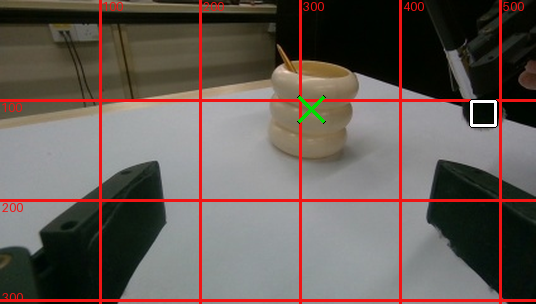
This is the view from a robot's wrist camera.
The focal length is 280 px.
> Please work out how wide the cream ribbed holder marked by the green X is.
Width-wise, the cream ribbed holder marked by the green X comes in at 97 millimeters.
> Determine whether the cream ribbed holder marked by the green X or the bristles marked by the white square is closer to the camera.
In this photo, of the cream ribbed holder marked by the green X and the bristles marked by the white square, the one closer to the camera is the bristles.
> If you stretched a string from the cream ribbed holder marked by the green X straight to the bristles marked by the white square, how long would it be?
The estimated distance from the bristles marked by the white square to the cream ribbed holder marked by the green X is 154 millimeters.
